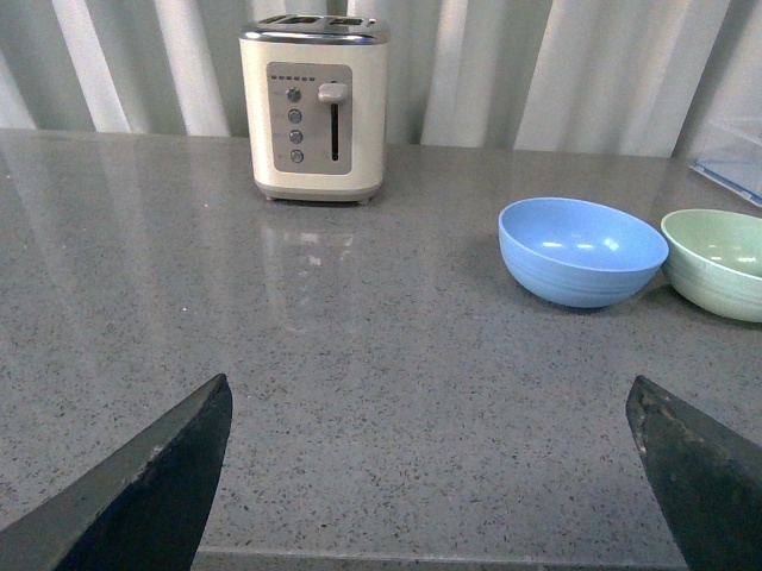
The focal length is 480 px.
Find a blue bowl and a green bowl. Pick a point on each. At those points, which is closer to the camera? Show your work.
Blue bowl: pixel (578, 252), depth: about 44.1 cm
Green bowl: pixel (712, 264), depth: about 35.1 cm
Comparison: 35.1 < 44.1
Closer: green bowl
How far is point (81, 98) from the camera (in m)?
0.769
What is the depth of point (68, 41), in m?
0.711
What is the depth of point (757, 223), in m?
0.432
